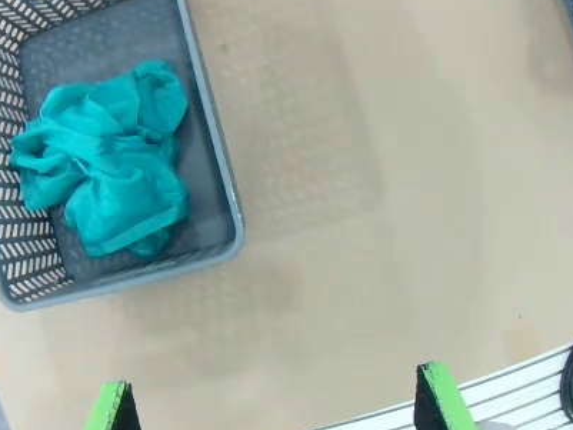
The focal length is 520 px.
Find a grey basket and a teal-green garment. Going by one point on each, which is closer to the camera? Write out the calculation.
Grey basket: at (96, 9), depth ~ 51.7 cm
Teal-green garment: at (99, 150), depth ~ 39.9 cm
Depths: 39.9 < 51.7
Closer to the camera: teal-green garment
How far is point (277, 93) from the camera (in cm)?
51.4
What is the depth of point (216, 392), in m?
0.52
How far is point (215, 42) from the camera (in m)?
0.52
